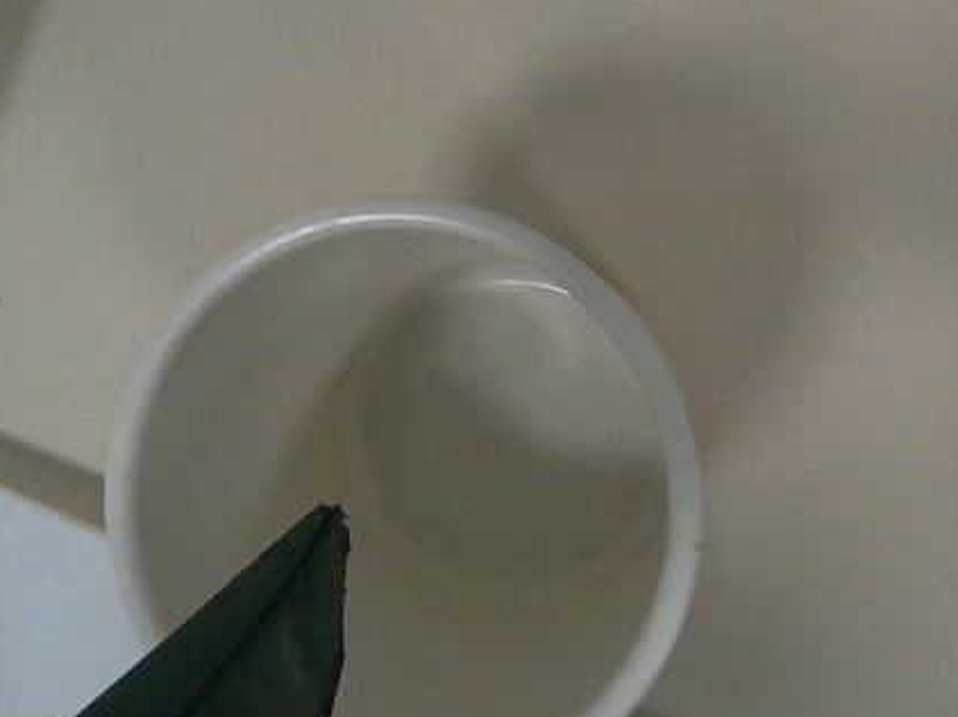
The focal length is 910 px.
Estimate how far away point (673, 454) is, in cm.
14.2
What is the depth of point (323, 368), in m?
0.213
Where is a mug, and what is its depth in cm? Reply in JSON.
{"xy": [405, 364], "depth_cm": 22.8}
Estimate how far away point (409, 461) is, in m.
0.226
